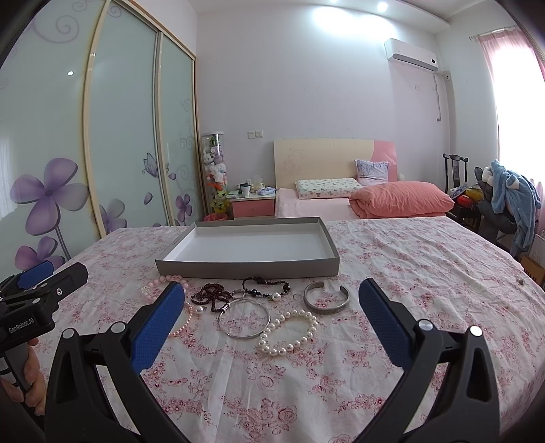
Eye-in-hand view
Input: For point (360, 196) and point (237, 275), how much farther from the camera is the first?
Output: ~3.5 feet
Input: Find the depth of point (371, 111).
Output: ~6.8 feet
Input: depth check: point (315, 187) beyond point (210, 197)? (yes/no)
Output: No
